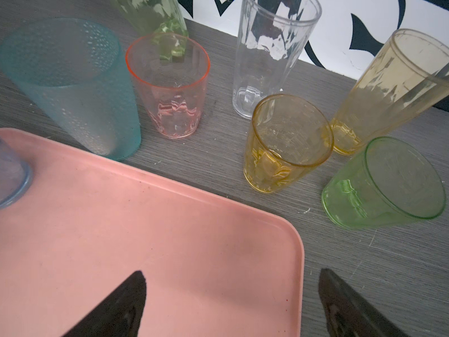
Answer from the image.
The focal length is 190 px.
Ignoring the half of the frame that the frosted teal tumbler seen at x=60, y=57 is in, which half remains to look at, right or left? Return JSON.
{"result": "right"}

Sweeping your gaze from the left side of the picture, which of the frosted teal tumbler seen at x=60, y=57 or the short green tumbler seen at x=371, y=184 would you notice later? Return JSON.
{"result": "the short green tumbler"}

